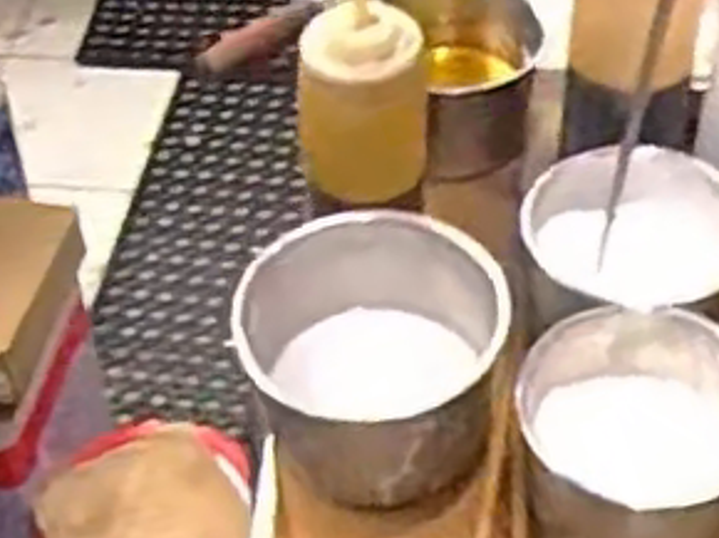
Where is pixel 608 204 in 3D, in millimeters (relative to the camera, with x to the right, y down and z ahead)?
(138, -36, 817)

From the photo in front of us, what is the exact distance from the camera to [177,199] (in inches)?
79.92

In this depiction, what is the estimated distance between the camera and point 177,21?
7.203 feet

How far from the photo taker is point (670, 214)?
807mm

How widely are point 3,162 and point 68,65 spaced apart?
0.564 meters

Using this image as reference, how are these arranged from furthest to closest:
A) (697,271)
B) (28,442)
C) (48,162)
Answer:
1. (48,162)
2. (28,442)
3. (697,271)

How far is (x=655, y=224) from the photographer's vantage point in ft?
2.645

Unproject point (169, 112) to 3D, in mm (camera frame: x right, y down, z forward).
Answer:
(-286, -236, 2167)

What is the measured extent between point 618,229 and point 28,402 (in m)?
0.728

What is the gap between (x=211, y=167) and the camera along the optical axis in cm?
208.3

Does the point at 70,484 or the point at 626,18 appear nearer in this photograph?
the point at 626,18

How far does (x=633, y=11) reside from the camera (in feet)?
2.547

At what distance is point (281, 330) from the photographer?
0.828 metres

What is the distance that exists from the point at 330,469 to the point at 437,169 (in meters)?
0.272

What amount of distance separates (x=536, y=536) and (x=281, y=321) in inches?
7.40

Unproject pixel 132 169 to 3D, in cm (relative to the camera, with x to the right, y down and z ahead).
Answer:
(-33.6, -14.7, 211.9)

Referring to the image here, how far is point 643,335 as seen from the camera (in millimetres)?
760

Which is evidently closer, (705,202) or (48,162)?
(705,202)

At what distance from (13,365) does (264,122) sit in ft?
2.891

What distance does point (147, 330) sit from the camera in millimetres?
1871

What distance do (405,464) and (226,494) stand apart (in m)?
0.722

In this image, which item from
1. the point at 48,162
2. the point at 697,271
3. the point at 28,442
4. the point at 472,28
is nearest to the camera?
the point at 697,271
